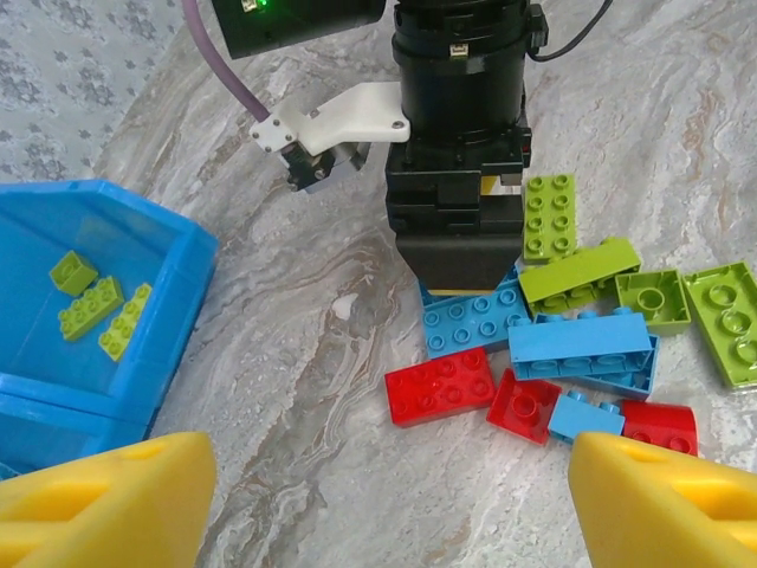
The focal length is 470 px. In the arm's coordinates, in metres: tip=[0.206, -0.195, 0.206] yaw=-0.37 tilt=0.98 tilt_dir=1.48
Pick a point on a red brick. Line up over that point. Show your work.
Red brick: at (441, 387)
Going straight down, the gripper lands at: (525, 502)
Error right in the image ≈ -0.038 m
Error up in the image ≈ 0.061 m
Image right, in the arm's axes = (cos(yaw), sin(yaw)) = (cos(-0.37), sin(-0.37)) = (0.932, -0.362)
Image up, in the arm's axes = (-sin(yaw), cos(yaw)) = (0.362, 0.932)
Move = error right × image right + error up × image up = -0.038 × (0.932, -0.362) + 0.061 × (0.362, 0.932) = (-0.013, 0.071) m
Goal = tip + move = (0.206, -0.195) + (-0.013, 0.071) = (0.193, -0.124) m
Length of the move = √((-0.013)² + 0.071²) = 0.072 m
Lined up to begin with (within 0.02 m)? 0.072 ≥ 0.02, so no
